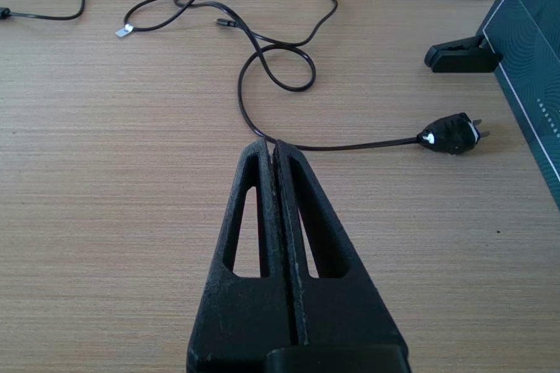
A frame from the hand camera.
In the real world, how wide is the black plug at (x=451, y=136)?
1) 0.068 meters
2) 0.143 meters
3) 0.032 meters
4) 0.015 meters
3) 0.032 meters
longest dimension the black plug at (x=451, y=136)
1) 0.022 meters
2) 0.047 meters
2) 0.047 meters
